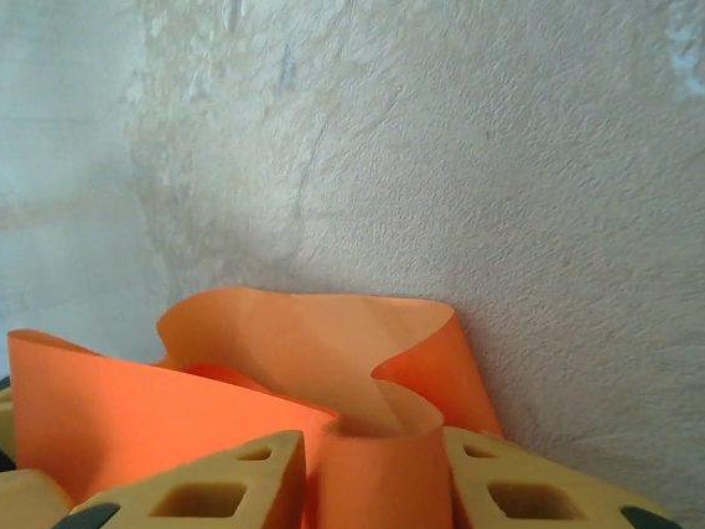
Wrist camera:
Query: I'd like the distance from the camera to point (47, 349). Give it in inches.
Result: 6 in
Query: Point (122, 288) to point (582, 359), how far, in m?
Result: 0.22 m
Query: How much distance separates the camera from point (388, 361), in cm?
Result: 10 cm
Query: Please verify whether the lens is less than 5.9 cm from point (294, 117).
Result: no
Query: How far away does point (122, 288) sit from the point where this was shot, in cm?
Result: 24 cm
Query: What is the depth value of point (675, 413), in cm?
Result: 7 cm
